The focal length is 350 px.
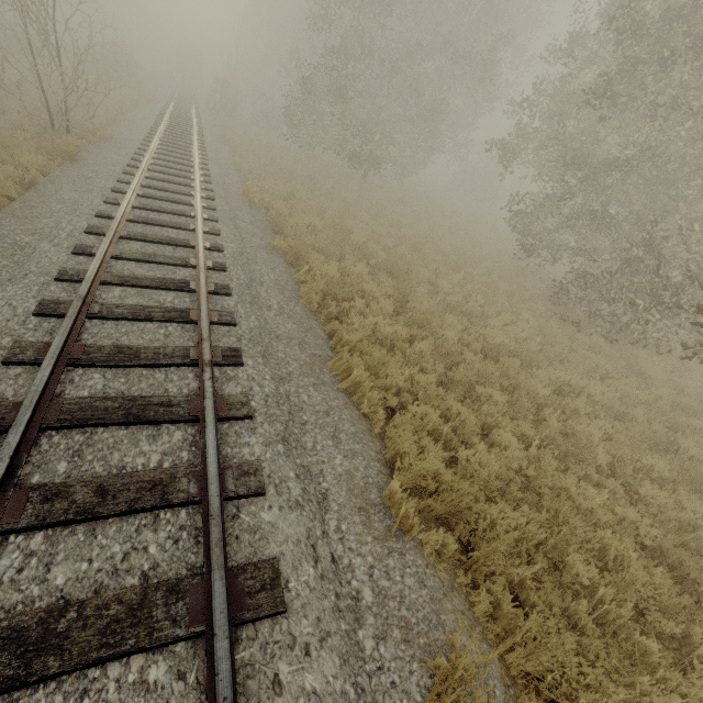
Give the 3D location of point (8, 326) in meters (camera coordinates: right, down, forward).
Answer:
(-4.15, -0.30, 4.25)

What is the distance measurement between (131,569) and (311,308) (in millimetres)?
5362

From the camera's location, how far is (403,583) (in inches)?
127

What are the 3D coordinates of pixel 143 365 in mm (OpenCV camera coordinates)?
(-2538, 167, 4285)

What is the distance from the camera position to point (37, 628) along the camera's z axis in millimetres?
2199

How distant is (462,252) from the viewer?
50.9 ft

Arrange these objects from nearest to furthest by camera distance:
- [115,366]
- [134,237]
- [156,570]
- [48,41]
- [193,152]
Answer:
[156,570]
[115,366]
[134,237]
[48,41]
[193,152]

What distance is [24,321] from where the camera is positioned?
4395 mm

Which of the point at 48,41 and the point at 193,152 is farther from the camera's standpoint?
the point at 193,152

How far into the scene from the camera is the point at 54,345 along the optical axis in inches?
153

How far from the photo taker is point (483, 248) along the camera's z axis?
17219mm

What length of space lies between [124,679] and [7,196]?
10502mm

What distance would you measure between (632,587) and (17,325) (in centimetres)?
798

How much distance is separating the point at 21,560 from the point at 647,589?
6080mm

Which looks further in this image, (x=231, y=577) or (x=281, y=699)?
(x=231, y=577)

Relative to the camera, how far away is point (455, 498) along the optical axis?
4.12 meters

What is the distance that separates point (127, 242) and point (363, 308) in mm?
4972

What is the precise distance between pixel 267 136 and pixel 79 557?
34.9 m

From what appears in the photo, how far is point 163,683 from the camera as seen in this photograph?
2.20 metres

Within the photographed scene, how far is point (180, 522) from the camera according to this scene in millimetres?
2994

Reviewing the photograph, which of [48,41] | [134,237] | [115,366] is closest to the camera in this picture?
[115,366]

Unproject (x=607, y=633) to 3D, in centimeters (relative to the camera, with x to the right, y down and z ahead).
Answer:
(288, 317, 395)
